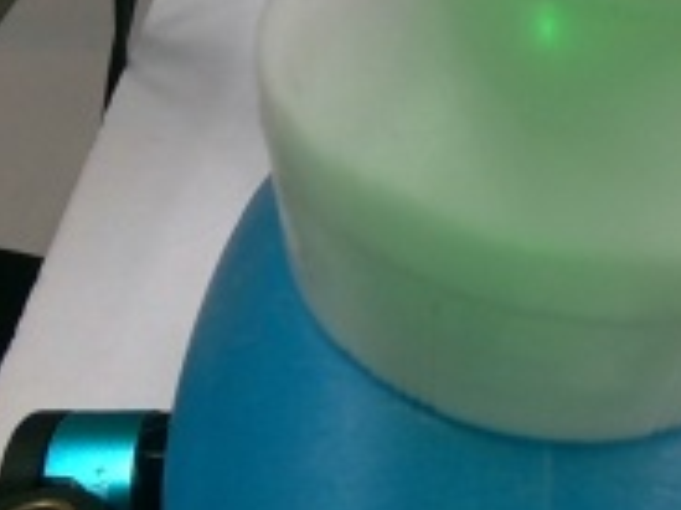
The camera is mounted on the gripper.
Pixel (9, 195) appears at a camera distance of 121cm.
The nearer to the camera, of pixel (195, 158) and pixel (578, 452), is pixel (578, 452).
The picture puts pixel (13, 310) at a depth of 39cm.
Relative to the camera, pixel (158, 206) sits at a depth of 31cm.
